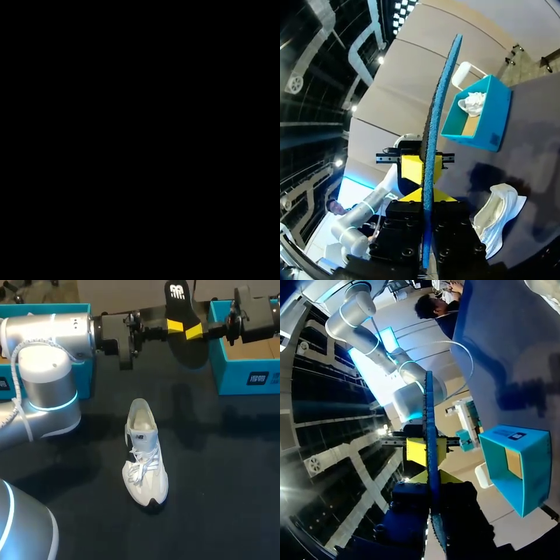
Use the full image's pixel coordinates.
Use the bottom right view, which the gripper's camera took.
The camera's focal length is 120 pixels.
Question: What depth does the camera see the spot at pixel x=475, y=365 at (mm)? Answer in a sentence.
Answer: The range from the camera to the spot at pixel x=475, y=365 is 602 mm.

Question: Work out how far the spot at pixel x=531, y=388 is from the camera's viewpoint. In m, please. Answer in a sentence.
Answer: From the lens, the spot at pixel x=531, y=388 is about 0.251 m away.

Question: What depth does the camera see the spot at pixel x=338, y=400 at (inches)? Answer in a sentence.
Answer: Looking through the camera, the spot at pixel x=338, y=400 is about 164.9 in away.

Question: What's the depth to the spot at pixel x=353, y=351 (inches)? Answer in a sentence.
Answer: The spot at pixel x=353, y=351 has a depth from the camera of 50.5 in.

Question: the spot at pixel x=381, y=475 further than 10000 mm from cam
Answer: Nope

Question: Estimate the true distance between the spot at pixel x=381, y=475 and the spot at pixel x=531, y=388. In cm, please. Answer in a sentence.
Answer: The spot at pixel x=531, y=388 lies at a distance from the spot at pixel x=381, y=475 of about 589.2 cm.

